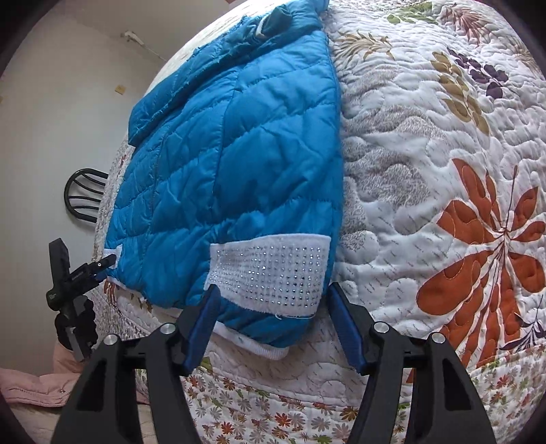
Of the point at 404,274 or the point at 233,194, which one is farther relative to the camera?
the point at 233,194

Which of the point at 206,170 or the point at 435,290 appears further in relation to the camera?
the point at 206,170

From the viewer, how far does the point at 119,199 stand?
1.033 ft

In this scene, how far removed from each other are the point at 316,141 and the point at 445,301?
116 mm

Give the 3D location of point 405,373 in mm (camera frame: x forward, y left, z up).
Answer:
(81, -75, -79)

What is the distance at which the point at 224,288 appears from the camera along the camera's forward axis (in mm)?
130

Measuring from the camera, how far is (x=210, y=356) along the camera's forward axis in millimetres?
153

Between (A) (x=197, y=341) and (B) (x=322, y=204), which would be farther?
(B) (x=322, y=204)

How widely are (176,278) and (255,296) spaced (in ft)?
0.29

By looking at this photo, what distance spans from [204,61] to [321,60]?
0.20 meters

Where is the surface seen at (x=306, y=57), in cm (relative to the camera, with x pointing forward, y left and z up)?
(13.5, -2.9, 15.4)

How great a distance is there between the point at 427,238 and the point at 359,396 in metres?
0.10

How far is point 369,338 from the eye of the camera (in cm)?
6.9

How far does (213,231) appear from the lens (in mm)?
148

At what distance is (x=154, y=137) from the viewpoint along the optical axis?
0.892ft

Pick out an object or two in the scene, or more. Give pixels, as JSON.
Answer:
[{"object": "black chair", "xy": [83, 194]}]

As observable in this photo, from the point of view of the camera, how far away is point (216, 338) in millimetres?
153

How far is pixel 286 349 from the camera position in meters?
0.11
